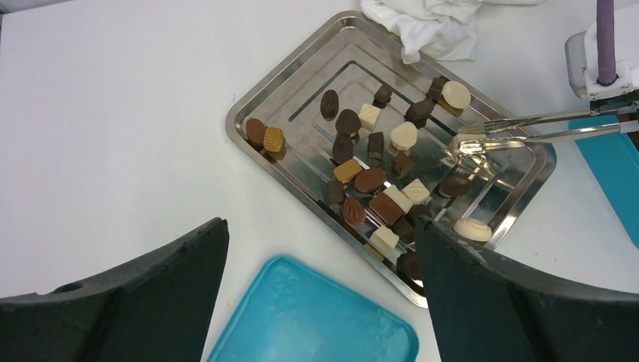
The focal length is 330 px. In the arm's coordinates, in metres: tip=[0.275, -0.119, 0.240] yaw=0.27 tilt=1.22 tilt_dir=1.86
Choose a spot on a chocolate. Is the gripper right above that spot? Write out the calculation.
Chocolate: at (371, 177)
Where the gripper would land: (333, 266)
Offset right in the image ≈ 0.046 m
Offset up in the image ≈ 0.097 m
Image right, in the arm's axes = (cos(yaw), sin(yaw)) = (cos(0.27), sin(0.27)) = (0.964, 0.267)
Image up, in the arm's axes = (-sin(yaw), cos(yaw)) = (-0.267, 0.964)
Move = offset right * image right + offset up * image up = 0.046 * (0.964, 0.267) + 0.097 * (-0.267, 0.964) = (0.018, 0.106) m
Target = tip + move = (0.275, -0.119) + (0.018, 0.106) = (0.293, -0.013) m
Distance to move = sqrt(0.018^2 + 0.106^2) = 0.108 m
Lined up (within 0.02 m)? 0.108 >= 0.02, so no
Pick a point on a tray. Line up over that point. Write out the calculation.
Tray: at (347, 59)
Where the gripper would land: (333, 266)
Offset right in the image ≈ 0.022 m
Offset up in the image ≈ 0.274 m
Image right, in the arm's axes = (cos(yaw), sin(yaw)) = (cos(0.27), sin(0.27)) = (0.964, 0.267)
Image up, in the arm's axes = (-sin(yaw), cos(yaw)) = (-0.267, 0.964)
Move = offset right * image right + offset up * image up = 0.022 * (0.964, 0.267) + 0.274 * (-0.267, 0.964) = (-0.052, 0.270) m
Target = tip + move = (0.275, -0.119) + (-0.052, 0.270) = (0.223, 0.151) m
Distance to move = sqrt((-0.052)^2 + 0.270^2) = 0.275 m
Lined up already (within 0.02 m)? 0.275 >= 0.02, so no
